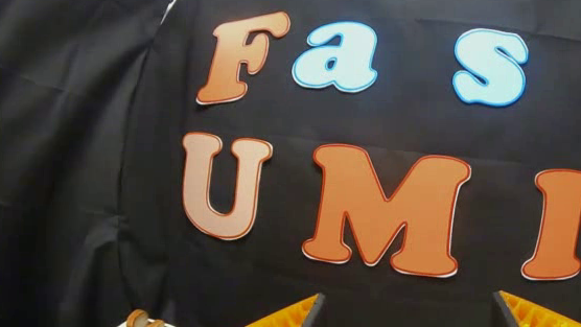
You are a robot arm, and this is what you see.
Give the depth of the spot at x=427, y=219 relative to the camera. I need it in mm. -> The spot at x=427, y=219 sits about 699 millimetres away.
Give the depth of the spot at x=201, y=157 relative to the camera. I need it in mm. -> The spot at x=201, y=157 sits about 959 millimetres away.
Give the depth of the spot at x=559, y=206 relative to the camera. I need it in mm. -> The spot at x=559, y=206 sits about 580 millimetres away.
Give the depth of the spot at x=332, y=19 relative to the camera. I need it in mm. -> The spot at x=332, y=19 sits about 880 millimetres away.
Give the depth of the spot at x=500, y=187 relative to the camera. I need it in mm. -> The spot at x=500, y=187 sits about 643 millimetres away.
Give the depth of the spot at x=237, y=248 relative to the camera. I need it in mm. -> The spot at x=237, y=248 sits about 896 millimetres away.
